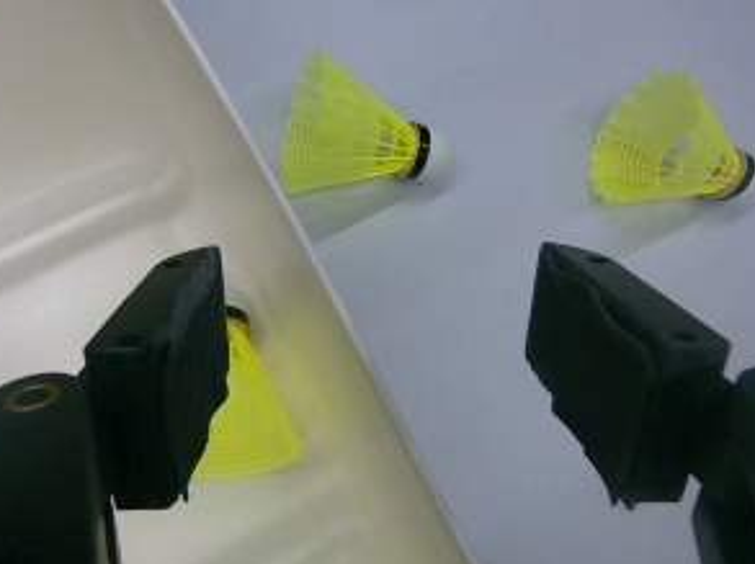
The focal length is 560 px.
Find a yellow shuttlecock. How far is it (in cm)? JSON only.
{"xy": [666, 155], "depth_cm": 28.2}
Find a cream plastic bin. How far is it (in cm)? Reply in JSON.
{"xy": [34, 160], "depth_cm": 26.0}
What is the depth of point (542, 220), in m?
0.291
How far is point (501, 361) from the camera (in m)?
0.271
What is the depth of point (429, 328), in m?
0.273
